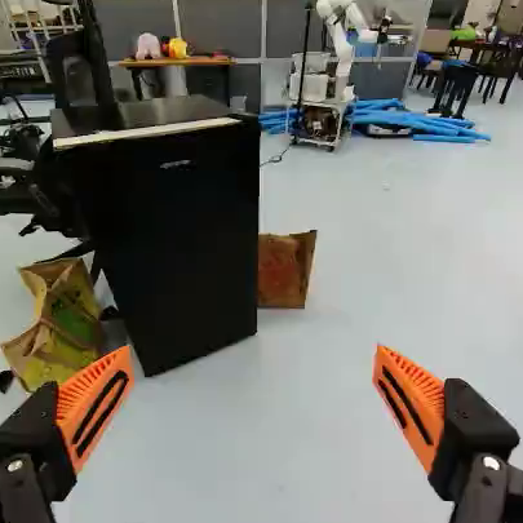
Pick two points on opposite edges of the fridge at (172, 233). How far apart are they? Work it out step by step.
Physical size ≈ 44.2 cm
Endpoints: (95, 244), (258, 223)
Apparent size = √((258 - 95)² + (244 - 223)²) = 164 px
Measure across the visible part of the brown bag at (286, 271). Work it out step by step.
Physical size ≈ 32.5 cm
Endpoints: (286, 234), (286, 307)
Apparent size = 307 - 234 = 73 px
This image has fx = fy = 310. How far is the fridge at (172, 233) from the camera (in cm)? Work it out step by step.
Distance from the camera = focal length · physical size / apparent size = 310 · 44.2 / 164 = 83.5 cm
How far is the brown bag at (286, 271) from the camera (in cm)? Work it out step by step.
Distance from the camera = focal length · physical size / apparent size = 310 · 32.5 / 73 = 138.0 cm
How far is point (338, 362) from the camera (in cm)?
116.9
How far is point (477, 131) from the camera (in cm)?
343.8
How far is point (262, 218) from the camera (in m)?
1.990
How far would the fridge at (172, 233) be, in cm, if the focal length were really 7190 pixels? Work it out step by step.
Distance from the camera = focal length · physical size / apparent size = 7190 · 44.2 / 164 = 1937.8 cm
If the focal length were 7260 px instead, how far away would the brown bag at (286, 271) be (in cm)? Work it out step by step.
Distance from the camera = focal length · physical size / apparent size = 7260 · 32.5 / 73 = 3232.2 cm
